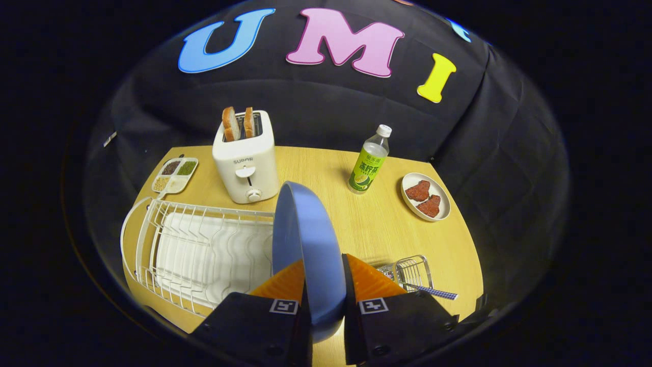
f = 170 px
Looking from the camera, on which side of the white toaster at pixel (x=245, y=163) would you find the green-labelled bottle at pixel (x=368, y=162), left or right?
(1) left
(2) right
(2) right
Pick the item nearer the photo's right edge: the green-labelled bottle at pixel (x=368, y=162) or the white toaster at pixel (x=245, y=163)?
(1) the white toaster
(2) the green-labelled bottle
(2) the green-labelled bottle
